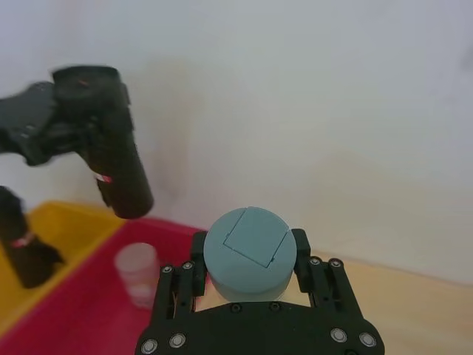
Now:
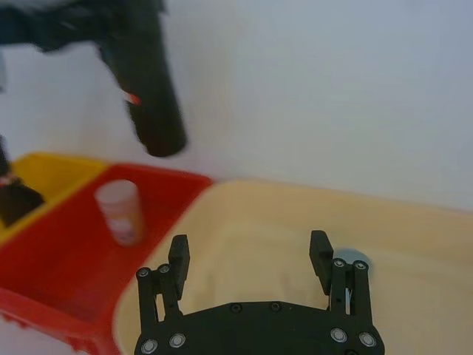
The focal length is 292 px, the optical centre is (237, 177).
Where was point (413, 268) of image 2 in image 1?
[442, 341]
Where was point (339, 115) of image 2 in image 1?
[363, 189]
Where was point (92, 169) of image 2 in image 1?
[108, 223]
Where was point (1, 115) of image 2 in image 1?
[18, 163]
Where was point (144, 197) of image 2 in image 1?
[161, 252]
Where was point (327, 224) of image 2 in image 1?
hidden
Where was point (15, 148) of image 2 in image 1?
[31, 194]
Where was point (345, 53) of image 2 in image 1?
[371, 133]
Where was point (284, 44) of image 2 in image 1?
[308, 121]
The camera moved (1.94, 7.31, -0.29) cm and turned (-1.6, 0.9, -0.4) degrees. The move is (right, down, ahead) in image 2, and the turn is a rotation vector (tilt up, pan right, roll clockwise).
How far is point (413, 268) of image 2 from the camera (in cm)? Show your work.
Same point in image 1: (442, 341)
Lens distortion: small
Without the rotation = (442, 341) rotated by (1.6, -0.9, 0.4) degrees = (431, 330)
Parallax in y = 330 - 268 = 62 px
Pixels from centre = 330 - 177 = 153 px
Depth = (focal length * move down - pixels from centre * move ahead) / parallax = (292 * 7.31 - 153 * (-0.29)) / 62 = (2134.52 - (-44.37)) / 62 = 2178.89 / 62 = 35.1 cm
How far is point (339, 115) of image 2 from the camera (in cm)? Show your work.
Same point in image 1: (363, 189)
Lens distortion: small
Without the rotation = (363, 189) rotated by (1.6, -0.9, 0.4) degrees = (357, 182)
Parallax in y = 182 - 115 = 67 px
Pixels from centre = 182 - 177 = 5 px
Depth = (focal length * move down - pixels from centre * move ahead) / parallax = (292 * 7.31 - 5 * (-0.29)) / 67 = (2134.52 - (-1.45)) / 67 = 2135.97 / 67 = 31.9 cm
